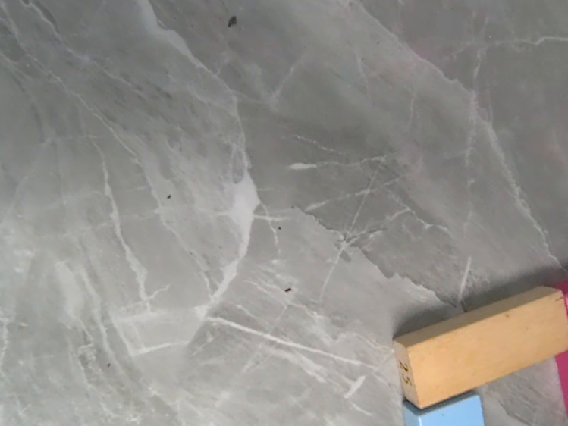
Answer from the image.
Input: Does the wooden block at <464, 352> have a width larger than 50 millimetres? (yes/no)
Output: no
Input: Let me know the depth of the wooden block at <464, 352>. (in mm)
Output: 206
